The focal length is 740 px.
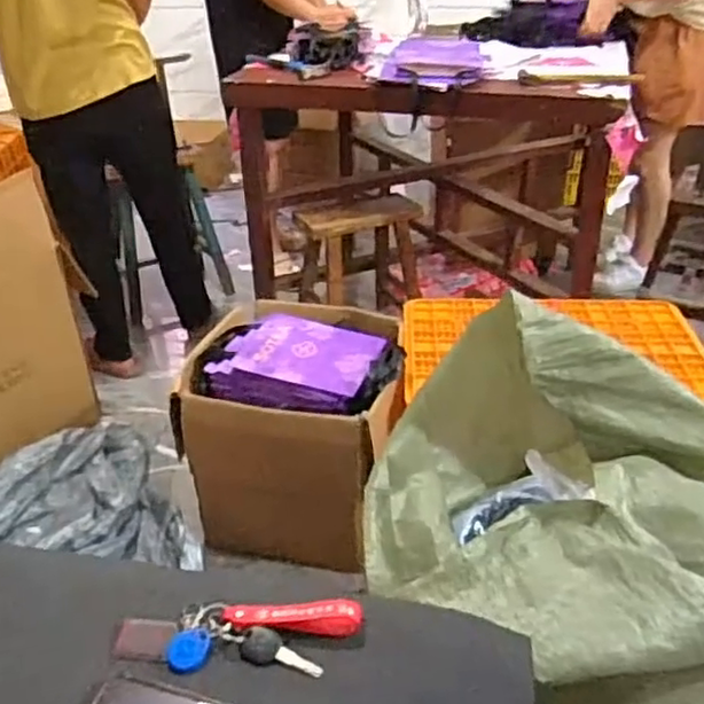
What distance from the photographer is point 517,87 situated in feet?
5.69

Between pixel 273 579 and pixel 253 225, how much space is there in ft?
3.27

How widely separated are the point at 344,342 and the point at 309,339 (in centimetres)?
7.4

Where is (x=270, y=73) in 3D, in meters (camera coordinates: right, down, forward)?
(-0.216, -0.732, 1.936)

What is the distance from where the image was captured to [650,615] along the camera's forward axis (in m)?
0.78

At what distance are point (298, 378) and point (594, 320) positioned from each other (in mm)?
731

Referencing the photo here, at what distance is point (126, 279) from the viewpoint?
241.9 centimetres

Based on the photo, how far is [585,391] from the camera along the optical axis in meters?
1.01

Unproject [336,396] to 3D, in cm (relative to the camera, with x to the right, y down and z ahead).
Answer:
(-3.0, 8.5, 142.1)

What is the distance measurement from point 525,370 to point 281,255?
1867 mm

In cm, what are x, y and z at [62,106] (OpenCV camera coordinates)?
(-73.6, -62.5, 187.0)

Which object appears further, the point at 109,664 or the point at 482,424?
the point at 482,424

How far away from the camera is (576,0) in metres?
2.15

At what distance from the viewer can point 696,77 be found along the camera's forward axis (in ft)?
7.10

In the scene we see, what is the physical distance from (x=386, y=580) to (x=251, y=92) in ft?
4.24

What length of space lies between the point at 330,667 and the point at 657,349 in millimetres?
1262

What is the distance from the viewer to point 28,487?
5.787 ft

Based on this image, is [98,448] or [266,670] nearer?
[266,670]

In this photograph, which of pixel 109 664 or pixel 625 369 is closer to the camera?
pixel 109 664

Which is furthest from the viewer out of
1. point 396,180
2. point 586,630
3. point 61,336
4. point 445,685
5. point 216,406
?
point 396,180

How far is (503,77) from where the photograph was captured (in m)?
1.81

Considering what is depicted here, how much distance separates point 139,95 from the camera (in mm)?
1978

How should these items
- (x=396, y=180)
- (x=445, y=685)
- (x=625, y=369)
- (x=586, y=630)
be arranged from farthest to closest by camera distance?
(x=396, y=180) > (x=625, y=369) > (x=586, y=630) > (x=445, y=685)
